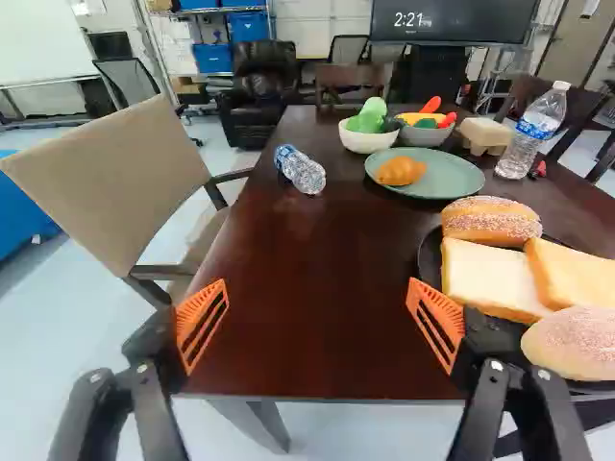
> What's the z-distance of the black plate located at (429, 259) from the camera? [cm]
About 32.0 centimetres
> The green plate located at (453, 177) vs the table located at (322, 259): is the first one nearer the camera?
No
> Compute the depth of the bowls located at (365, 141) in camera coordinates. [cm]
About 58.6 centimetres
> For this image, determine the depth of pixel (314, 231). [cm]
About 37.5 centimetres
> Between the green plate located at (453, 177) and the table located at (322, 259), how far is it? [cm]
About 38.8 centimetres
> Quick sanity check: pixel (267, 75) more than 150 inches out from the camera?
No
